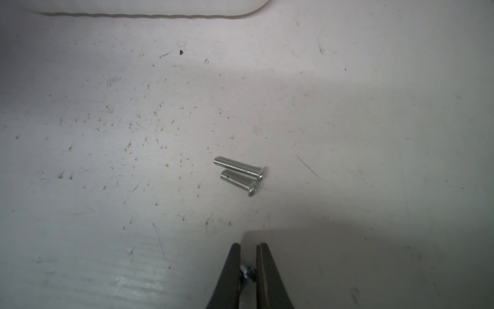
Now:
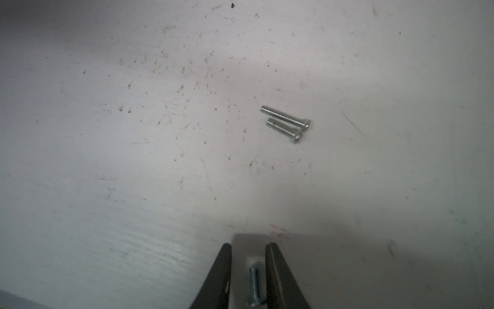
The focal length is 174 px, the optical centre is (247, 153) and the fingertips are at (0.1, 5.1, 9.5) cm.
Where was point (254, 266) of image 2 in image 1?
out of view
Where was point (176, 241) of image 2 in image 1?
out of view
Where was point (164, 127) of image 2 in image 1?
[110, 192]
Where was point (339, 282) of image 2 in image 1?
out of view
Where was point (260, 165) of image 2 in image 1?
[217, 223]
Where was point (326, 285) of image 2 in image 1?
out of view
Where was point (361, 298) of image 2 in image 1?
out of view
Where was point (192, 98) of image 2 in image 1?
[140, 156]
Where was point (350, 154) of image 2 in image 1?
[307, 199]
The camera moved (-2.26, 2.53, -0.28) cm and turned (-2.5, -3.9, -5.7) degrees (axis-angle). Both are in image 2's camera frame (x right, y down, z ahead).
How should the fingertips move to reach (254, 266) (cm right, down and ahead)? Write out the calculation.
In image 1: out of view, so can't triangulate
Depth ≈ 9.6 cm
Right of the camera ≈ 0.4 cm
Down from the camera ≈ 5.9 cm
From the fingertips = (right, down, depth) - fingertips = (0.4, 5.9, 9.6) - (0.1, 5.1, 9.5) = (0.3, 0.8, 0.1) cm
Between the fingers? yes
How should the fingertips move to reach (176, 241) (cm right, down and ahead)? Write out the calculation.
In image 1: out of view, so can't triangulate
Depth ≈ 10.0 cm
Right of the camera ≈ -4.1 cm
Down from the camera ≈ 4.8 cm
From the fingertips = (right, down, depth) - fingertips = (-4.1, 4.8, 10.0) - (0.1, 5.1, 9.5) = (-4.2, -0.3, 0.5) cm
Between the fingers? maybe
